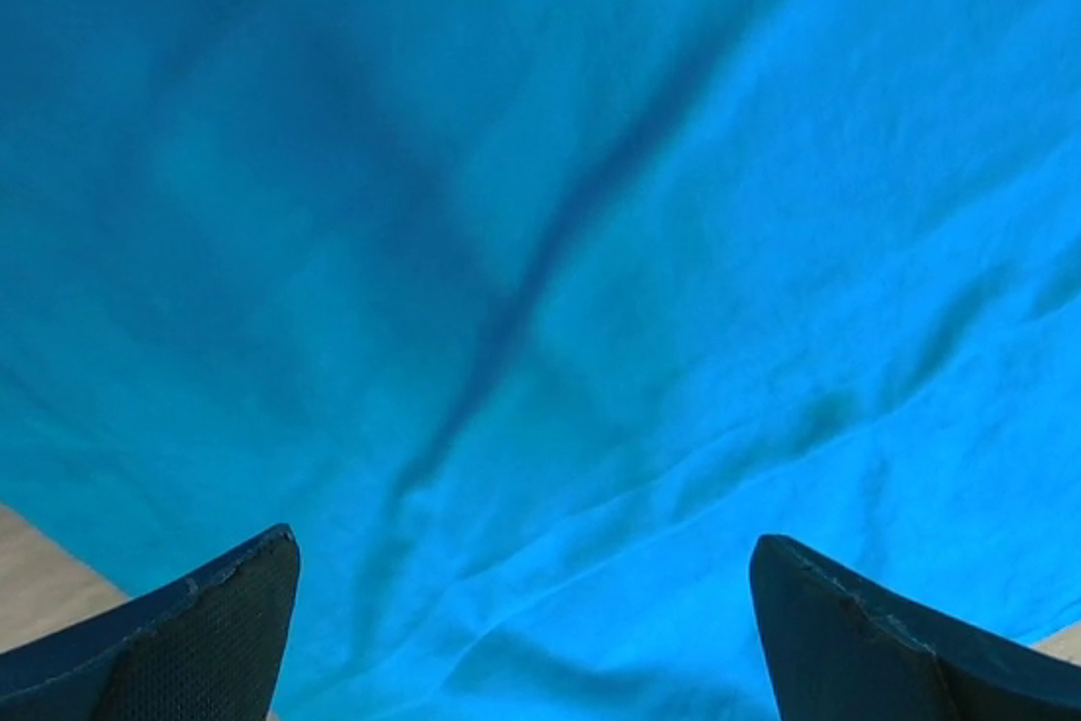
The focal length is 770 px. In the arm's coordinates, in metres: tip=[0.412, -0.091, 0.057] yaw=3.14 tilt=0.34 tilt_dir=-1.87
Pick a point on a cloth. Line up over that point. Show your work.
Cloth: at (535, 288)
Going straight down, the gripper lands at: (515, 441)
Error right in the image: about 0.005 m
Error up in the image: about 0.038 m
Image right, in the arm's axes = (cos(yaw), sin(yaw)) = (cos(3.14), sin(3.14)) = (-1.000, 0.002)
Image up, in the arm's axes = (-sin(yaw), cos(yaw)) = (-0.002, -1.000)
Move = error right * image right + error up * image up = 0.005 * (-1.000, 0.002) + 0.038 * (-0.002, -1.000) = (-0.005, -0.038) m
Goal = tip + move = (0.412, -0.091) + (-0.005, -0.038) = (0.407, -0.129) m
Length of the move = sqrt((-0.005)^2 + (-0.038)^2) = 0.038 m
Lined up already (within 0.02 m)? 0.038 >= 0.02, so no
